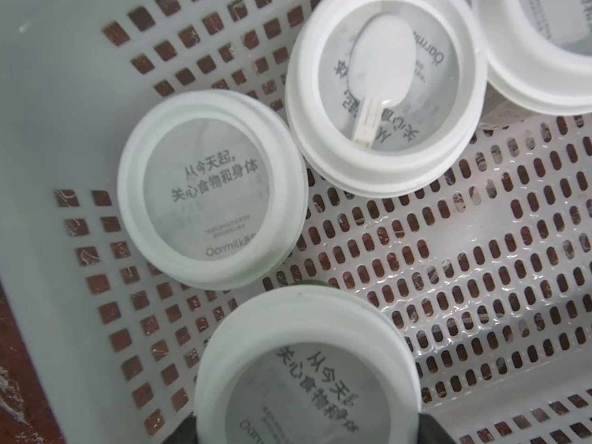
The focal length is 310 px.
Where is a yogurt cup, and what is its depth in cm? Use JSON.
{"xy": [212, 172], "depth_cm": 11.9}
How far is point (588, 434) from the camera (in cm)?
15.6
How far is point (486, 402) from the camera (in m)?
0.188
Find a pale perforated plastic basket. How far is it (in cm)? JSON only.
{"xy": [556, 274], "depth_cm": 18.3}
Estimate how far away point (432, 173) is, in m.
0.114
